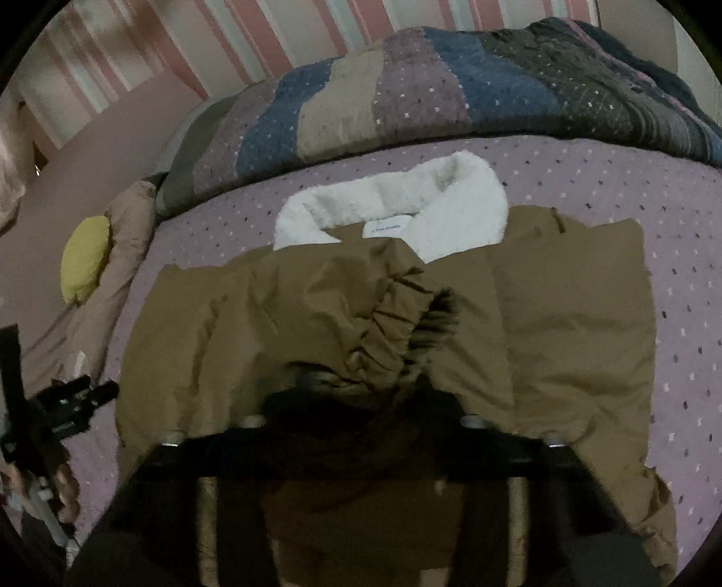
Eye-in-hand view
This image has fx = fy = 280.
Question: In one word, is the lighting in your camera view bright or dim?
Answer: Dim

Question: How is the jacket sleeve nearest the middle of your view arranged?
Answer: Folded across the jacket's front

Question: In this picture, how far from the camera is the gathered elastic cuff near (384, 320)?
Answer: 16.8 centimeters, roughly.

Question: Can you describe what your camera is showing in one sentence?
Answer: A brown padded jacket with a fluffy white collar lies on a lilac dotted bedspread, with a striped quilt behind it and dark gripper parts in the foreground.

